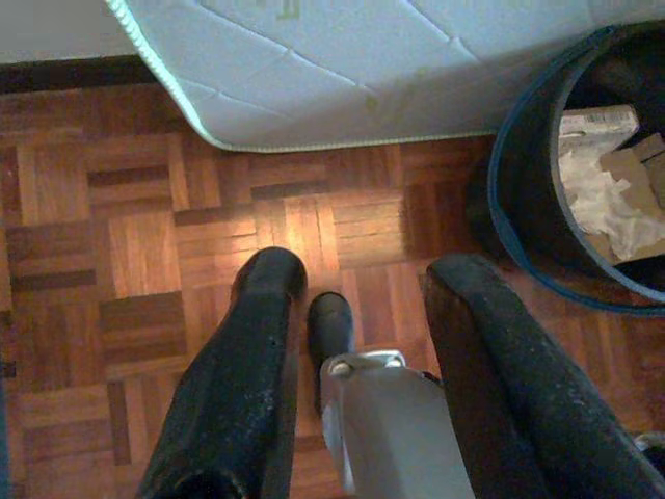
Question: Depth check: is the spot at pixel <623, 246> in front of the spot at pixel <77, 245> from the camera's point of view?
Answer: yes

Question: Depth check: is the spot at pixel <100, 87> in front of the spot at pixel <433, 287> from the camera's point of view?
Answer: no

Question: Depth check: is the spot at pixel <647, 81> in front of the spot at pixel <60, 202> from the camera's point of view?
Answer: yes

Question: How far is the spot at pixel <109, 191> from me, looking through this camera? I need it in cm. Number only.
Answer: 63.6

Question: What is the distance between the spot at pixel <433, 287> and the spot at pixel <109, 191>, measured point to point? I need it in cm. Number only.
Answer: 65.5

